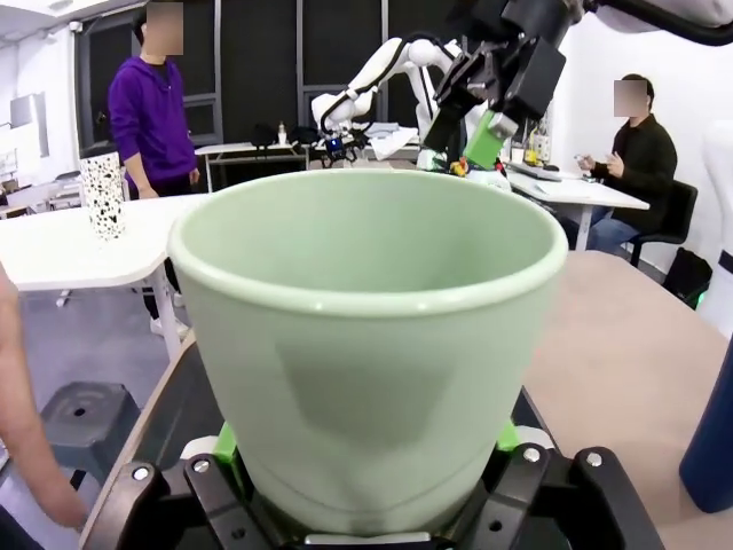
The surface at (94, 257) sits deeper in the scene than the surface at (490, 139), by 340 millimeters.
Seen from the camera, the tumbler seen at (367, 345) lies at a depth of 57 millimeters.
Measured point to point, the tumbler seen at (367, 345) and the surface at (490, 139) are 249 millimeters apart.
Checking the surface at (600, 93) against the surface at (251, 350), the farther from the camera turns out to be the surface at (600, 93).
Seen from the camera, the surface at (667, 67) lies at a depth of 2321 millimeters.
